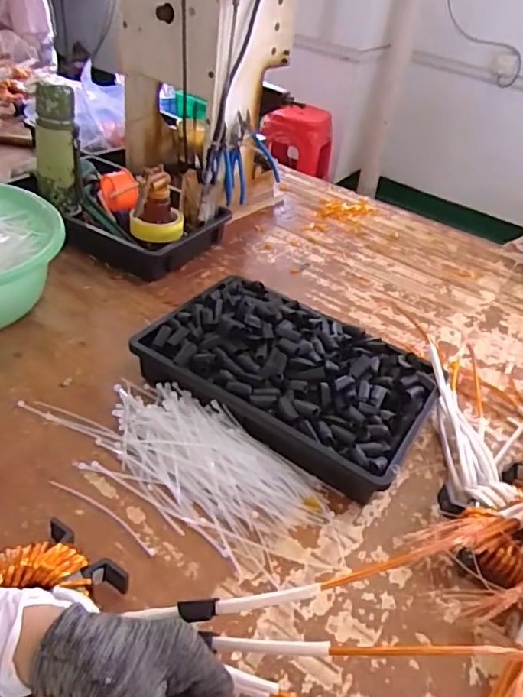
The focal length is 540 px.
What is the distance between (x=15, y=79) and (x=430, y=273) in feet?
3.697

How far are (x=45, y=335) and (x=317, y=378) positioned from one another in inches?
15.61

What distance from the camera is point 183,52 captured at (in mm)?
972

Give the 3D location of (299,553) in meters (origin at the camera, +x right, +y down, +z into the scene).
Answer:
(0.039, 0.213, 0.558)

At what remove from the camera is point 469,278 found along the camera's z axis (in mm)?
1064

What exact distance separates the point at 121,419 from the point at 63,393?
0.098 meters

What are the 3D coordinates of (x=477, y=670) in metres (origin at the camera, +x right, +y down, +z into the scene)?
(0.197, 0.293, 0.486)

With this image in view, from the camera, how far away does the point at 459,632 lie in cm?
51.0

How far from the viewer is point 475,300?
99.7 cm

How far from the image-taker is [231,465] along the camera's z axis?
2.002ft

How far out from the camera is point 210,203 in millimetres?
1012

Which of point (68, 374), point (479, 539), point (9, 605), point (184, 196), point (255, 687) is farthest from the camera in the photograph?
point (184, 196)

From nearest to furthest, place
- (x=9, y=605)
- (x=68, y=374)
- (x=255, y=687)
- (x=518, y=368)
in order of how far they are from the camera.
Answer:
(x=9, y=605)
(x=255, y=687)
(x=68, y=374)
(x=518, y=368)

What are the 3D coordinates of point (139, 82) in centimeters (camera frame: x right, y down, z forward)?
(-24.4, -53.1, 107.1)

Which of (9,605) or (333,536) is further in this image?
(333,536)

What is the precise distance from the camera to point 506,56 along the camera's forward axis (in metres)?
2.363

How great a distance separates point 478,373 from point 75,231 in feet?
2.265

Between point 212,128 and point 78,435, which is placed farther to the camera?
point 212,128

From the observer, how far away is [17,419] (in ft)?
2.116

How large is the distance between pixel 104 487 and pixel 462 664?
392 mm

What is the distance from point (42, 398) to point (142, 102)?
71.1 cm

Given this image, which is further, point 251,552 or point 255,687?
point 251,552

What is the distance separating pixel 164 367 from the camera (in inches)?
26.31
